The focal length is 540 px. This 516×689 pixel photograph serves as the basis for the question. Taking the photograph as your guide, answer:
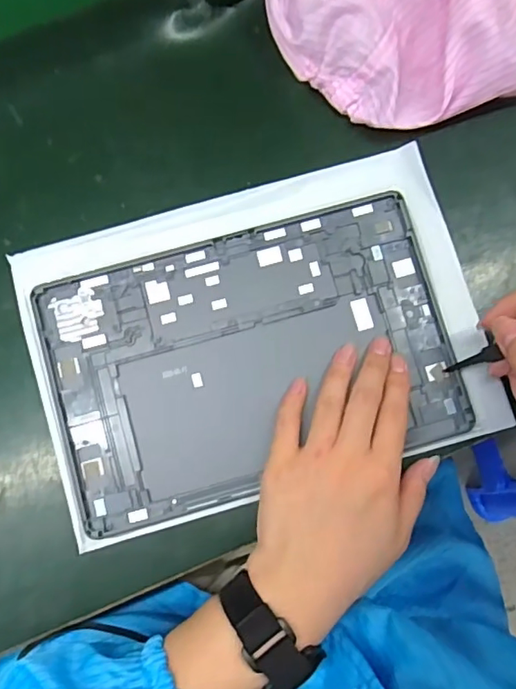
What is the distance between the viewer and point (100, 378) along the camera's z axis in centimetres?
35.4

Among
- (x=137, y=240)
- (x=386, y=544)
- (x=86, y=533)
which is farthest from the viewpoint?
(x=137, y=240)

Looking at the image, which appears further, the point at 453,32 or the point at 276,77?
the point at 276,77

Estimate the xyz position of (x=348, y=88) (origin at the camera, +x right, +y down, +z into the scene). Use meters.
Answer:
(0.063, -0.175, 0.375)

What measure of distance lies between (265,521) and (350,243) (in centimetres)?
18.9

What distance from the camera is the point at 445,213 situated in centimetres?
36.9

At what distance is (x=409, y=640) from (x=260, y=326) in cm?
20.6

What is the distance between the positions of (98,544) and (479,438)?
0.253 metres

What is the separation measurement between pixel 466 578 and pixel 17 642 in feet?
1.262

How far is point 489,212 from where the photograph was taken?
370 millimetres

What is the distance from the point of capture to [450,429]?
1.113 feet

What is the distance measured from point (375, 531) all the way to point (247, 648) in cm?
9.1

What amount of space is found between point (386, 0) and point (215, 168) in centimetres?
16.0

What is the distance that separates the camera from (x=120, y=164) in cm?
38.4

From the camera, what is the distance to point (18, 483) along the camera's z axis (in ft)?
1.142

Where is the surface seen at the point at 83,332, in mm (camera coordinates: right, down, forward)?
(-115, -8, 359)

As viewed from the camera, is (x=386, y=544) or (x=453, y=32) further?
(x=453, y=32)

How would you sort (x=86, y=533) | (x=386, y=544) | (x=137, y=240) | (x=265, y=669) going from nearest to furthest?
(x=265, y=669)
(x=386, y=544)
(x=86, y=533)
(x=137, y=240)

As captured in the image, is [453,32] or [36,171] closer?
[453,32]

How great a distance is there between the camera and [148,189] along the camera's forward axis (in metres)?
0.385

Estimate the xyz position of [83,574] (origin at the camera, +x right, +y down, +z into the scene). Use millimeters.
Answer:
(-110, 145, 337)

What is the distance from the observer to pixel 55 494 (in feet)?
1.134

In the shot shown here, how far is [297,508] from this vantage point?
0.300 metres
